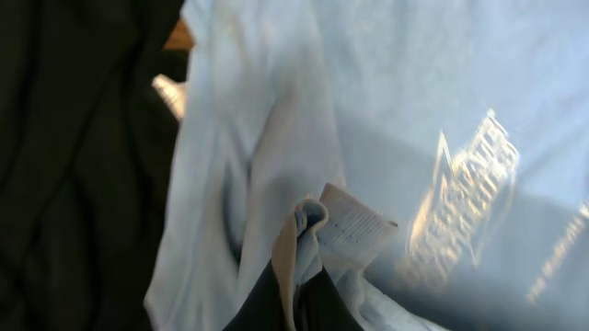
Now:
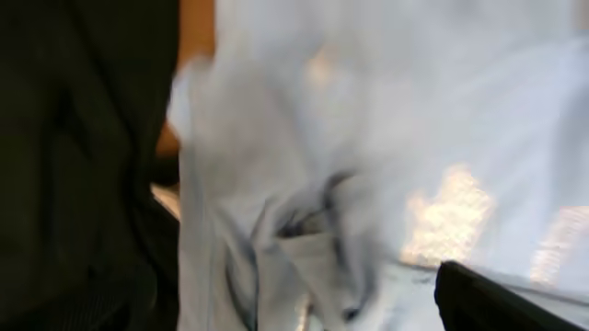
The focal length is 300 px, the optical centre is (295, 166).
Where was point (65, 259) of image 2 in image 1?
[41, 148]
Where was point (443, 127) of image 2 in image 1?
[484, 67]
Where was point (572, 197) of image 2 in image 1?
out of view
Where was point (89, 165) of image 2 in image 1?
[86, 40]
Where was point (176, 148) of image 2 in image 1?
[187, 45]
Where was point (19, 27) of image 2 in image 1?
out of view
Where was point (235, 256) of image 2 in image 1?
[235, 172]
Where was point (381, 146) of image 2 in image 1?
[414, 78]
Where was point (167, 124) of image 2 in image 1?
[181, 18]
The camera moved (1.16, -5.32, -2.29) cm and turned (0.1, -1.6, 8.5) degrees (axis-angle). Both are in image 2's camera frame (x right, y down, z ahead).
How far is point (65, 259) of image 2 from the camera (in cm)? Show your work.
Match in image 1: (41, 148)
Lens distortion: small
Corrected for the turn = (41, 148) rotated by (-0.1, 1.6, -8.5) degrees = (55, 185)
Disparity in y = 185 - 259 = -74 px
Pixels from centre = 185 - 166 = 19 px
Depth = (focal length * move down - pixels from centre * move ahead) / disparity = (300 * (-5.32) - 19 * (-2.29)) / (-74) = (-1596 - (-43.51)) / (-74) = -1552.49 / (-74) = 21.0 cm
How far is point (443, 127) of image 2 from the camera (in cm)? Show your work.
Match in image 1: (484, 67)
Lens distortion: small
Corrected for the turn = (484, 67) rotated by (-0.1, 1.6, -8.5) degrees = (479, 38)
Disparity in y = 38 - 127 = -89 px
Pixels from centre = 38 - 166 = -128 px
Depth = (focal length * move down - pixels from centre * move ahead) / disparity = (300 * (-5.32) - (-128) * (-2.29)) / (-89) = (-1596 - 293.12) / (-89) = -1889.12 / (-89) = 21.2 cm
